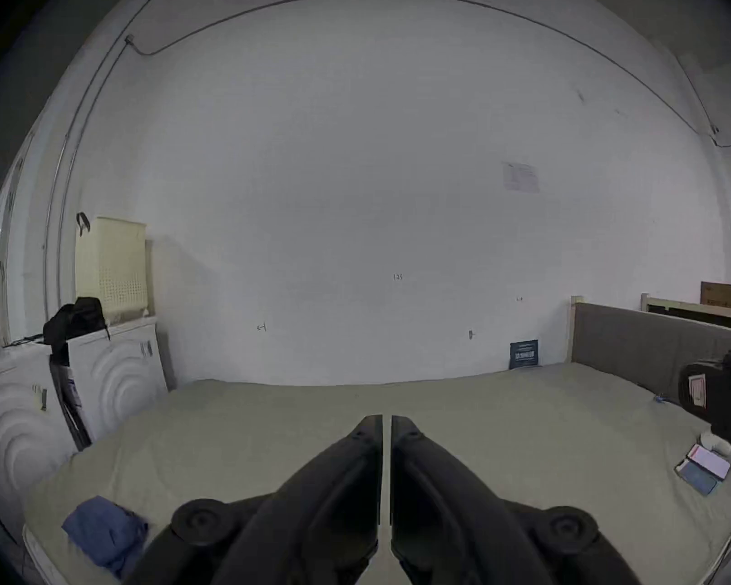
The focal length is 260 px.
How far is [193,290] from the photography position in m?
1.137

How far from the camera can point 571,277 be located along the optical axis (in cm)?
109.6

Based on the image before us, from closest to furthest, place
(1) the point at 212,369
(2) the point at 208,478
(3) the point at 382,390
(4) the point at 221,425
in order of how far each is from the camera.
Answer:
(2) the point at 208,478 → (4) the point at 221,425 → (3) the point at 382,390 → (1) the point at 212,369

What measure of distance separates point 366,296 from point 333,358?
31.5 centimetres

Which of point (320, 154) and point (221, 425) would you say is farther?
point (320, 154)

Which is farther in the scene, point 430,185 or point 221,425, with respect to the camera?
point 430,185

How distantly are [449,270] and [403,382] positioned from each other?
1.770ft

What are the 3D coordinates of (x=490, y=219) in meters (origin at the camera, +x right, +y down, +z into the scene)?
(0.583, -0.355, 1.097)

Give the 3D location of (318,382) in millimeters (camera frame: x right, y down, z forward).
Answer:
(-225, 412, 1133)

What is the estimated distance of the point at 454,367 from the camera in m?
1.120

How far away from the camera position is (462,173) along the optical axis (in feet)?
3.573

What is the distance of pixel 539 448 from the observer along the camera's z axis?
0.471 m

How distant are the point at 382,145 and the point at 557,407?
1289mm

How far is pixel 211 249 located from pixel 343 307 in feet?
2.363

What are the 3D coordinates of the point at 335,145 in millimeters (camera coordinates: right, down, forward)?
(-152, -688, 1088)

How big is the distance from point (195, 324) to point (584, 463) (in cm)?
161.1

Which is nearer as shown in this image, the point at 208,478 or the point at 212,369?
the point at 208,478

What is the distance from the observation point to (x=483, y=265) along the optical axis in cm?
110.5

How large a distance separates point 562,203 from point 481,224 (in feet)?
1.830

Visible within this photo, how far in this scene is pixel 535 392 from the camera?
2.566 feet

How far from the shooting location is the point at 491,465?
1.514ft

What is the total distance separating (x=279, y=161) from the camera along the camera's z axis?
1.095 metres

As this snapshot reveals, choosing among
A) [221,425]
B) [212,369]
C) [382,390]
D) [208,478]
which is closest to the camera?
[208,478]
